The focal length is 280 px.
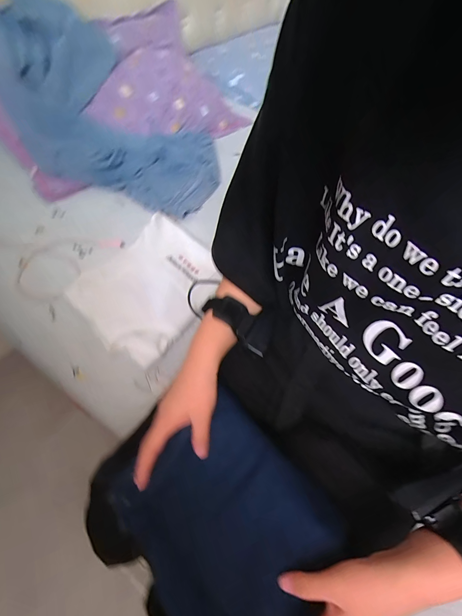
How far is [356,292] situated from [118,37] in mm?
933

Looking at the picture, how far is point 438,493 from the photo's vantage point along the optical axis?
0.264 meters

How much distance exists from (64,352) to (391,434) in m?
0.564

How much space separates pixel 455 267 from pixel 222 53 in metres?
1.204

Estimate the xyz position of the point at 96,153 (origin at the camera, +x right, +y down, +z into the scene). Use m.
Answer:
(-0.331, -0.373, 0.734)

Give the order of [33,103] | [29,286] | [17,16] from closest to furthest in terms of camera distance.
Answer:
[29,286] < [17,16] < [33,103]

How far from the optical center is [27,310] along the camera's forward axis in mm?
548

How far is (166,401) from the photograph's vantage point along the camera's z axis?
0.336 meters

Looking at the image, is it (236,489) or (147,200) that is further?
(147,200)

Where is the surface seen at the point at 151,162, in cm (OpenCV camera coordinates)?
(-21.3, -38.1, 79.3)

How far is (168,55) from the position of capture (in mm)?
870

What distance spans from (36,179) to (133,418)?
24.94 inches

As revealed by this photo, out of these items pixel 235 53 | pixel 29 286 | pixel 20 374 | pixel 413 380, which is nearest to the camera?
pixel 413 380

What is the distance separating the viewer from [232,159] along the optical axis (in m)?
0.865

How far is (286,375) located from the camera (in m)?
0.374

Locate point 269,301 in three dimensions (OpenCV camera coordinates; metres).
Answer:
(0.054, -0.005, 0.387)

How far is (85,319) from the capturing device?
1.790 feet

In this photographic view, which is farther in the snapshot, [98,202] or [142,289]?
[98,202]

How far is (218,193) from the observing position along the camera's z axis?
0.808 meters

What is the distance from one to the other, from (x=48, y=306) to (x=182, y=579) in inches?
20.13

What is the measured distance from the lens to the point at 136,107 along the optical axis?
2.624 feet

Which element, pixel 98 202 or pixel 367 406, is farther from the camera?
pixel 98 202

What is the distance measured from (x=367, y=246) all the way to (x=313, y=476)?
28.9cm
